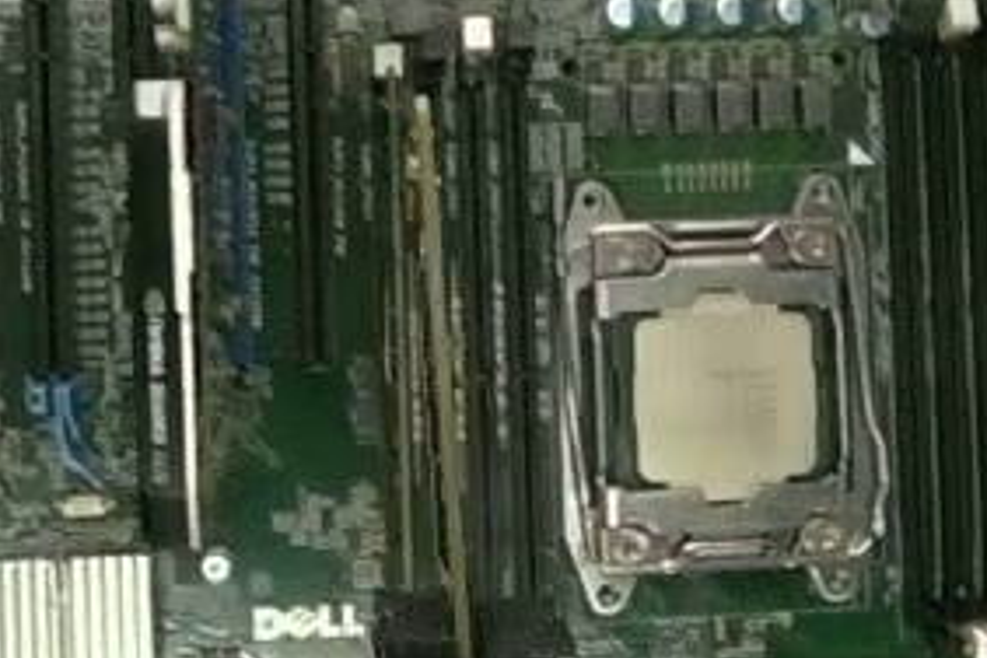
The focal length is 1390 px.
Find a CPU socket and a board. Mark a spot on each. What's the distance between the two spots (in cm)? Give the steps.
CPU socket: pixel (719, 397), depth ~ 32.6 cm
Board: pixel (316, 495), depth ~ 32.9 cm
Offset in the image plane ~ 9.8 cm
Depth offset = 32.9 - 32.6 = 0.3 cm
Distance = sqrt(offset in the image plane**2 + depth offset**2) = sqrt(9.8**2 + 0.3**2) = 9.8 cm
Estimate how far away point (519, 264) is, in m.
0.33
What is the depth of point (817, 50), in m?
0.34
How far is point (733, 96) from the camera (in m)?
0.33
